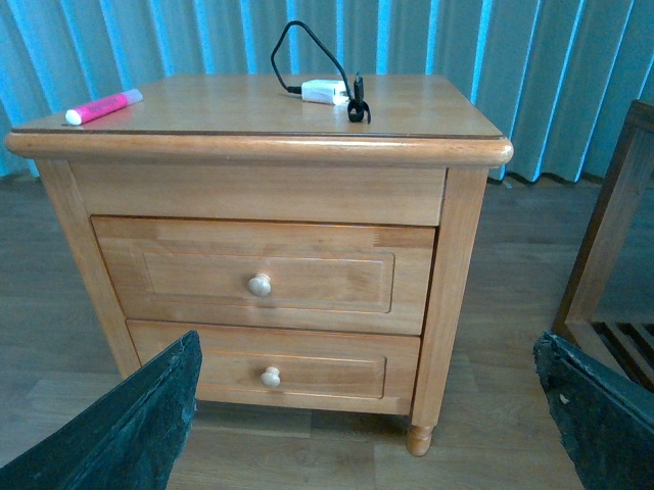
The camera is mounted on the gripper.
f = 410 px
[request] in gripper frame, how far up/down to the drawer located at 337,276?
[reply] down 18.0 cm
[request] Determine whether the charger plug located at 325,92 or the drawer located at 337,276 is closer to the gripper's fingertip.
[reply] drawer
